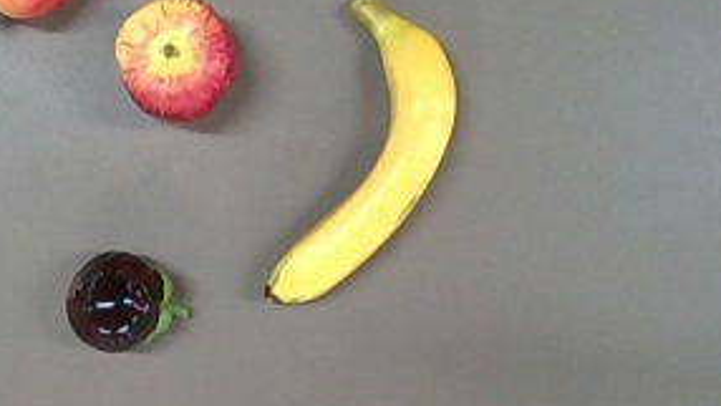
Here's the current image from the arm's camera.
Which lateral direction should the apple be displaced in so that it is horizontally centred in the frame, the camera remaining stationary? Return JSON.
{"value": "right"}

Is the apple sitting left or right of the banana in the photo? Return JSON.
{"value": "left"}

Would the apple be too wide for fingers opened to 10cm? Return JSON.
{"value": false}

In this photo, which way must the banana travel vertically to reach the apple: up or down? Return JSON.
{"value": "up"}

